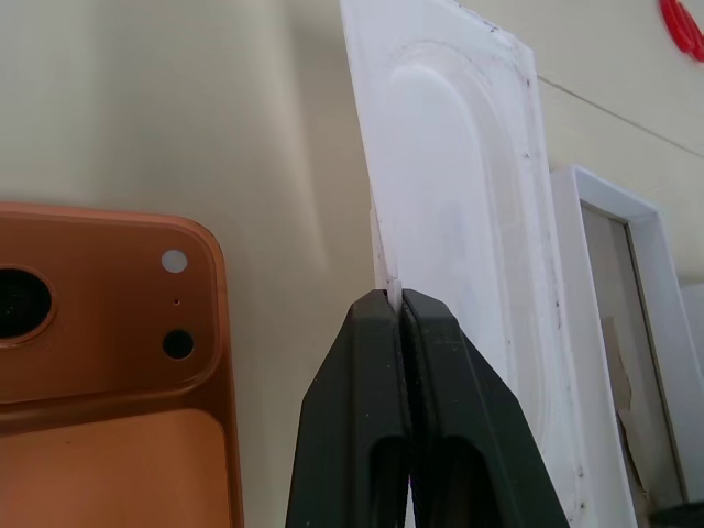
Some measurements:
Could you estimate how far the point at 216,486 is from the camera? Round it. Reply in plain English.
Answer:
It's about 4 in away.
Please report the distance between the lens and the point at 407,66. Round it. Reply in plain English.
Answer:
About 6 in.
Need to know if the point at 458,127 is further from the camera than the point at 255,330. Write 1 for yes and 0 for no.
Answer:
1
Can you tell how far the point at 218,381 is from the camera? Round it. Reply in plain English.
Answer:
Around 5 in.
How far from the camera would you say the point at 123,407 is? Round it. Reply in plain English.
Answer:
About 4 in from the camera.
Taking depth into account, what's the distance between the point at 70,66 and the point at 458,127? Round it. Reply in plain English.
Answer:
I get 5 in.
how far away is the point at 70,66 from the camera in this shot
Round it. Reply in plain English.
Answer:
Estimated at 5 in.
